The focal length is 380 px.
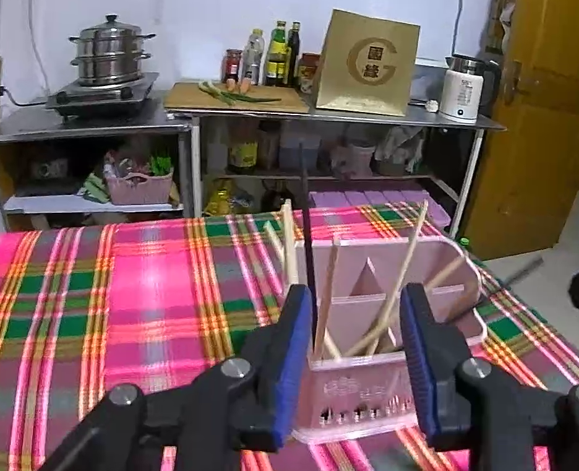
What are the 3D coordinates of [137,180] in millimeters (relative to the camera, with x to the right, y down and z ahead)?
(-471, -156, 1098)

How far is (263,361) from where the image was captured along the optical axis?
0.289 feet

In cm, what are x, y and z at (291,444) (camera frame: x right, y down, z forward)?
(-0.5, 17.5, 28.5)

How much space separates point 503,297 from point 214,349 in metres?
0.364

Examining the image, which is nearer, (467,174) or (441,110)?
(441,110)

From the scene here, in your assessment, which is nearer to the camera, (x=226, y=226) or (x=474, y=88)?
(x=226, y=226)

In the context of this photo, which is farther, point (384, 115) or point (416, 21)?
point (416, 21)

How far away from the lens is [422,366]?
0.083 meters

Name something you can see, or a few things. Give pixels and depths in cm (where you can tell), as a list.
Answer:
- plaid tablecloth [80,316]: 38.1 cm
- pink utensil holder [390,316]

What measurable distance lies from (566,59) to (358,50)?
1.041 meters

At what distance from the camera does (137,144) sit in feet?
3.627

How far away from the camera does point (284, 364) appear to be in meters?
0.086

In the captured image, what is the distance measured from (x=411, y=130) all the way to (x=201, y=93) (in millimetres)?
860

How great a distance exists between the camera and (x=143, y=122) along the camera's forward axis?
1.012 metres

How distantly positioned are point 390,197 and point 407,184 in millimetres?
161

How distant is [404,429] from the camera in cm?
29.5

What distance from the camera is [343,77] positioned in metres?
1.077

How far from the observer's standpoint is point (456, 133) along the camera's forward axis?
4.792 feet
